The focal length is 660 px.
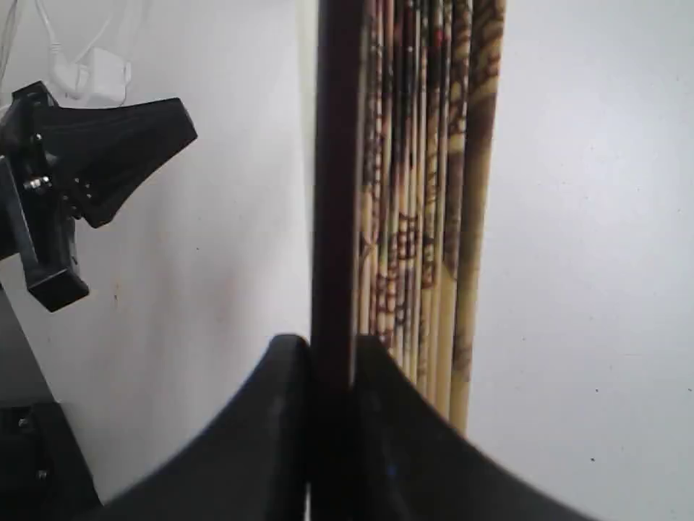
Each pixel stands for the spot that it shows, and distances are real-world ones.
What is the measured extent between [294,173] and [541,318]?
7.61 inches

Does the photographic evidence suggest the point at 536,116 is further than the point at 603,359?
Yes

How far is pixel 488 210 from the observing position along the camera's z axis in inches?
12.02

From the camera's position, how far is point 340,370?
98 millimetres

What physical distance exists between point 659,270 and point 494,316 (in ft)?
0.237

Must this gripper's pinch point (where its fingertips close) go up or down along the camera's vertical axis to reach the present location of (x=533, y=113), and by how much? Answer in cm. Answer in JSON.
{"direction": "up", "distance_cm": 8.8}

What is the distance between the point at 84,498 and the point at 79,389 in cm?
9.8

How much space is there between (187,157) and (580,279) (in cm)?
34.3

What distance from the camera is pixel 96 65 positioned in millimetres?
602

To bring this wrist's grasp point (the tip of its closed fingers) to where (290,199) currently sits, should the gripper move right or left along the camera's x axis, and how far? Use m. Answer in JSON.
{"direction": "left", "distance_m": 0.032}

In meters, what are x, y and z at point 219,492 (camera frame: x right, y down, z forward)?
(-0.013, 0.023, 0.067)

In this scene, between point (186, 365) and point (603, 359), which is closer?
point (603, 359)

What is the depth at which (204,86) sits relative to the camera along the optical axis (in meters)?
0.511

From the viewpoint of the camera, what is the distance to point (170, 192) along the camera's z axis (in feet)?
1.737

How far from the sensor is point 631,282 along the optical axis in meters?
0.256

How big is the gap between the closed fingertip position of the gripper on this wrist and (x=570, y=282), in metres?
0.178

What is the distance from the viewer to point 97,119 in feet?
1.015

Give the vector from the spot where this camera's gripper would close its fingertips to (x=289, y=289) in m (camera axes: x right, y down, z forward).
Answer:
(-0.031, -0.005, 0.281)

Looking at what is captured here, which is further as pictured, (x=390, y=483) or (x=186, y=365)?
(x=186, y=365)

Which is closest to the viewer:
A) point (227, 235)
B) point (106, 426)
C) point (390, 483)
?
point (390, 483)

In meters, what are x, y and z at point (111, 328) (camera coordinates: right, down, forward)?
(-0.204, 0.059, 0.572)

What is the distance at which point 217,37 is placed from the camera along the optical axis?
0.507 metres

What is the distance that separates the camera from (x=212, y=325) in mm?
459

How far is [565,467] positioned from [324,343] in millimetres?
203

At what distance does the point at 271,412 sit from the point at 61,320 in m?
0.632

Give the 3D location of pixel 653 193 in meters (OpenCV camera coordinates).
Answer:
(0.115, -0.025, 0.253)

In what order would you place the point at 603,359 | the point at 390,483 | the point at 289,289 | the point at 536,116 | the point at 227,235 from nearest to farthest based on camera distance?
1. the point at 390,483
2. the point at 603,359
3. the point at 536,116
4. the point at 289,289
5. the point at 227,235
